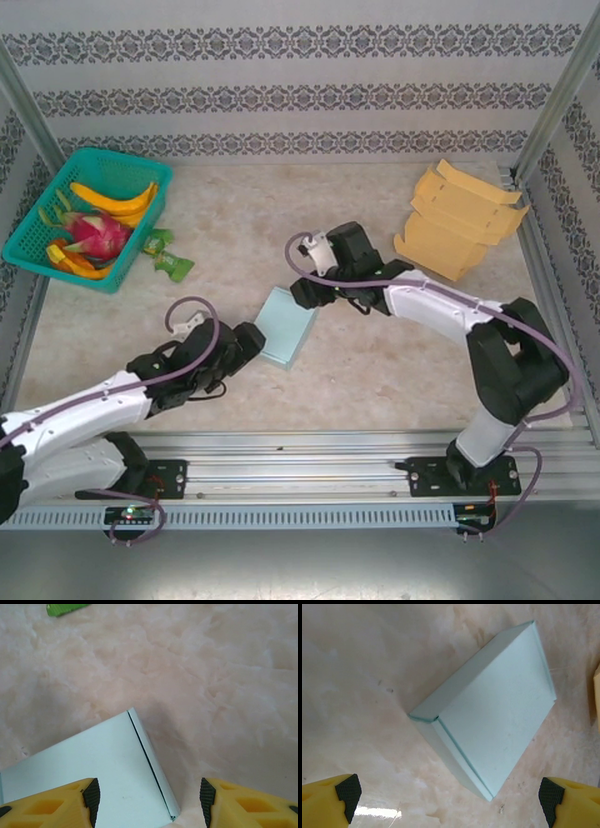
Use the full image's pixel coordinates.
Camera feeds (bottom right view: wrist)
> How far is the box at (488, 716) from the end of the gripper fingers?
~3.1 inches
